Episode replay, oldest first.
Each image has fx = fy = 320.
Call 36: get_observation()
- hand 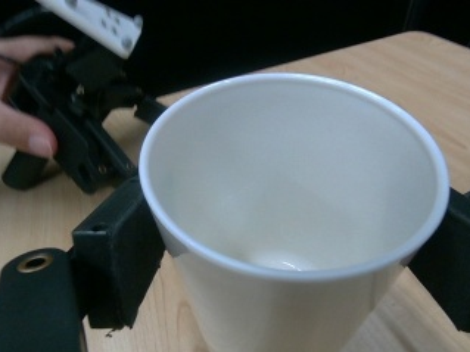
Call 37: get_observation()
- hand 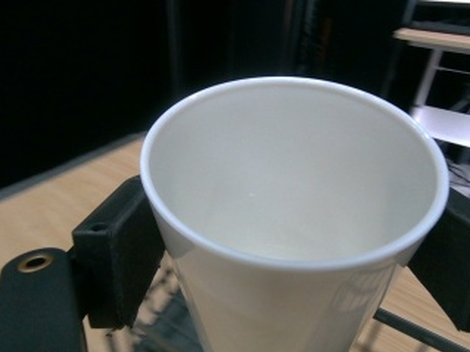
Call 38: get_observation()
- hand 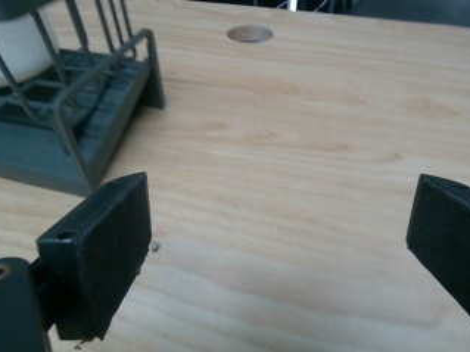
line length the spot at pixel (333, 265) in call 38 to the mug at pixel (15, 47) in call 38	0.202 m
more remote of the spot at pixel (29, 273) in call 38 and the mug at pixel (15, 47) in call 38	The mug at pixel (15, 47) in call 38
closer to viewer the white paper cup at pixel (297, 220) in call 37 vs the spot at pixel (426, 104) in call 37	The white paper cup at pixel (297, 220) in call 37
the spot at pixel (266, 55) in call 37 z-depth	1.231 m
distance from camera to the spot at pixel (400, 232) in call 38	0.162 m
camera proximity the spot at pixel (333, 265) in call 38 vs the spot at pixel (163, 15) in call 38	The spot at pixel (333, 265) in call 38
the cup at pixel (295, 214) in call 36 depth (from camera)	0.128 m
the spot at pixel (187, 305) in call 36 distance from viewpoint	0.193 m
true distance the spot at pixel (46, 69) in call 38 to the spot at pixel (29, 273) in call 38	0.187 m
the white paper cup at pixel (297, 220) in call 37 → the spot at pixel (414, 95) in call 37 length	1.696 m
